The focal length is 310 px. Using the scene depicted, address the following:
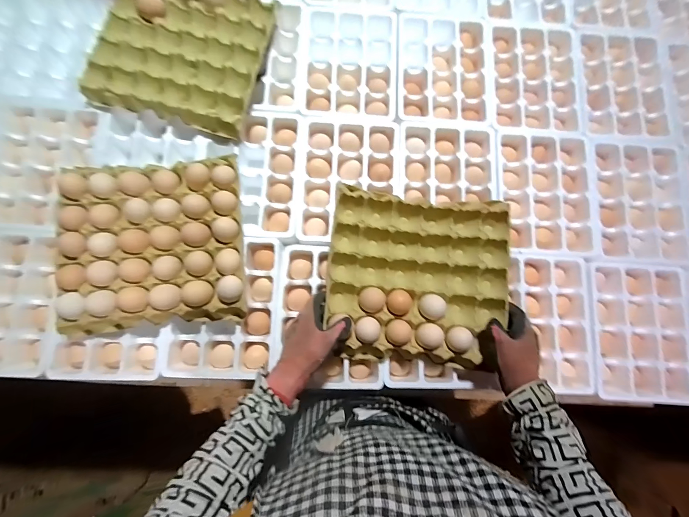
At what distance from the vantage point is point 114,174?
0.523 meters

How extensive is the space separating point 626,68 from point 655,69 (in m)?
0.058

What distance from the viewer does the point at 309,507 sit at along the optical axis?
23.1 cm

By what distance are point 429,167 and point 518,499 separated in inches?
19.62

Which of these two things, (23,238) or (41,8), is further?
(41,8)

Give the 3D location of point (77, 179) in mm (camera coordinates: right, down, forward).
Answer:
(-442, -130, 513)

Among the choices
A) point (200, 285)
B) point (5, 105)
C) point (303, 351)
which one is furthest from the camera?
point (5, 105)

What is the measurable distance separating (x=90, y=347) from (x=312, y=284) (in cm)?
38.4

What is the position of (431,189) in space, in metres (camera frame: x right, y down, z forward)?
(0.162, -0.128, 0.578)

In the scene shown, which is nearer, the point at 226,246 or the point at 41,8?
the point at 226,246

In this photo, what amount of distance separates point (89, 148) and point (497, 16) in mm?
853

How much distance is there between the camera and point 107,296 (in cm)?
48.8

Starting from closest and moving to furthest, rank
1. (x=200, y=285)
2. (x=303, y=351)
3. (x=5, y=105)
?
(x=303, y=351)
(x=200, y=285)
(x=5, y=105)

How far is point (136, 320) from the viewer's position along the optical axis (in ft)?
1.667

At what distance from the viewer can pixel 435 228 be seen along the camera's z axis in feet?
1.790

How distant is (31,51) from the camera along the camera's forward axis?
602 millimetres

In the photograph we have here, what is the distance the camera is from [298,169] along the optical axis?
0.577 m

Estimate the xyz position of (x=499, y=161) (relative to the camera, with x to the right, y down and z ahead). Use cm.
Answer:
(29.6, -18.4, 59.0)

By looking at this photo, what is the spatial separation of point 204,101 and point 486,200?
1.814ft

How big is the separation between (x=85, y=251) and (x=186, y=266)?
6.26 inches

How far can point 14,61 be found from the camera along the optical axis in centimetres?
60.0

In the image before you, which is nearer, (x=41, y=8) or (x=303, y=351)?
(x=303, y=351)

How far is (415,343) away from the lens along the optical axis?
1.670 feet
